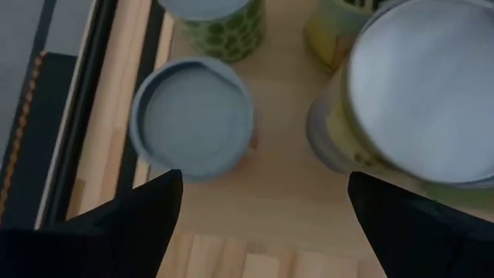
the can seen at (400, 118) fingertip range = 5.6 cm
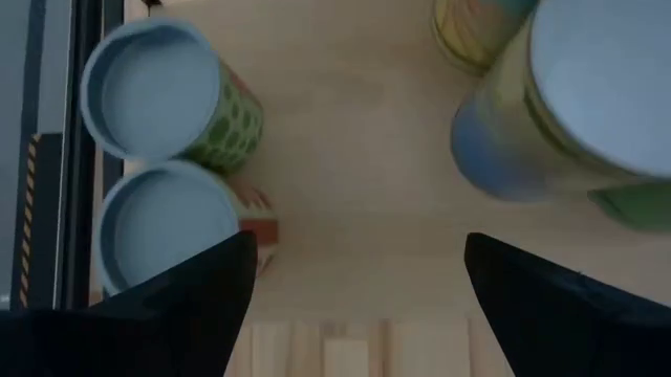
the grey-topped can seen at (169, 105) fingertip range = 10.7 cm
